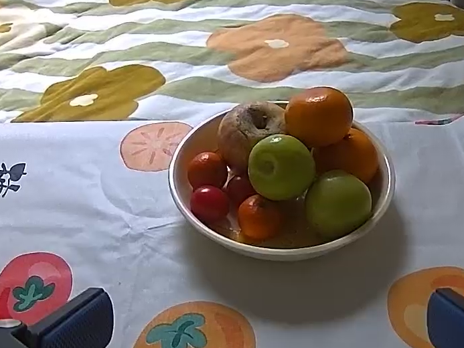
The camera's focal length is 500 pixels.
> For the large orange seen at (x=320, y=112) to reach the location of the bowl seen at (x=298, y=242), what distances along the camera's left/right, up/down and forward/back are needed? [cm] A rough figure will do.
left 2 / down 11 / forward 0
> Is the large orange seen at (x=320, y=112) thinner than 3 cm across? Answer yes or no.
No.
